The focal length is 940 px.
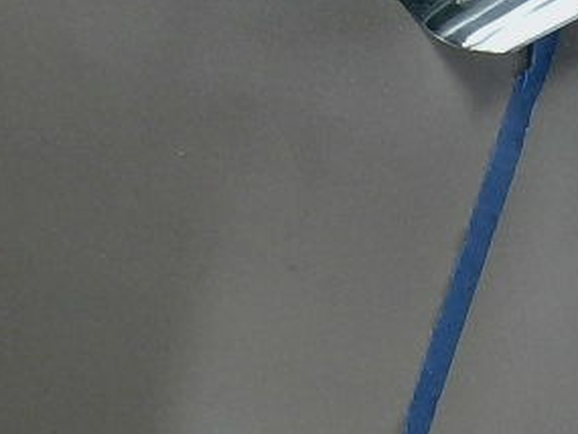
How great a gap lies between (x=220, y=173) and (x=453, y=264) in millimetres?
91

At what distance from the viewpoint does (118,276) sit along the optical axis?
34.4cm

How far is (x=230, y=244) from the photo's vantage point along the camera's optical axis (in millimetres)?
343

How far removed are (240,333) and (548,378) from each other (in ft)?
0.380

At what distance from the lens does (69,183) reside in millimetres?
344

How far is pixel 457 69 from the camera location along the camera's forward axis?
1.117ft

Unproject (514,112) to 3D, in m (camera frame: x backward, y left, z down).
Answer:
(-0.340, -0.082, -0.038)

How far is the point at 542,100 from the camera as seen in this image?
34.0cm

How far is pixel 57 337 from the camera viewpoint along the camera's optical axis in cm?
34.5

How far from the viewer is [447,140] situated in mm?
341

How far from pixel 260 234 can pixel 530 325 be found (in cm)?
10.5

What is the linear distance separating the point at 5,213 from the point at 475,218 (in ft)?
0.557

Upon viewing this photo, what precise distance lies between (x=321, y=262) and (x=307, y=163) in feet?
0.120

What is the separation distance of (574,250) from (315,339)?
0.101 m

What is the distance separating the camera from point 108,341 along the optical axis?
13.57 inches

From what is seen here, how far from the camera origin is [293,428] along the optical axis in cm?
34.4

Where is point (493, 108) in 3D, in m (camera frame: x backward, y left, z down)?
(-0.341, -0.075, -0.039)

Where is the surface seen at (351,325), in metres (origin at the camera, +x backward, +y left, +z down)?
(-0.343, -0.023, 0.040)
